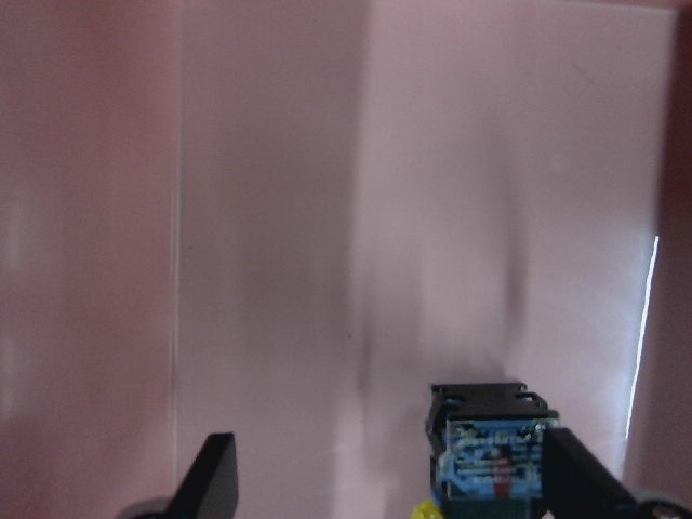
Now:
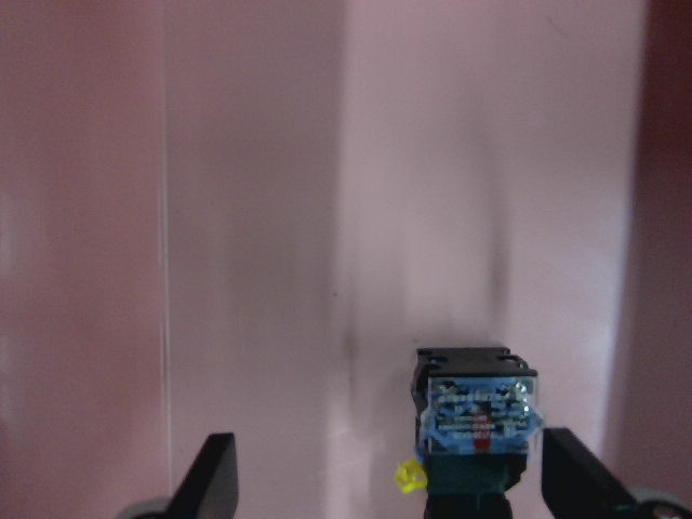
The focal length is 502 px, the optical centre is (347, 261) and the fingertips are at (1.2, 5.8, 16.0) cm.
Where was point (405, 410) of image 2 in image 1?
[419, 444]
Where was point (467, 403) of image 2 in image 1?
[487, 447]
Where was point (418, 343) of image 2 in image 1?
[433, 377]
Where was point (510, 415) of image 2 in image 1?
[532, 459]
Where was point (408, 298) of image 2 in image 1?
[422, 330]
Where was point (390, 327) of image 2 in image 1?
[404, 359]
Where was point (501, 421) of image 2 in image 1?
[521, 464]
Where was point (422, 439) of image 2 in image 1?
[439, 481]
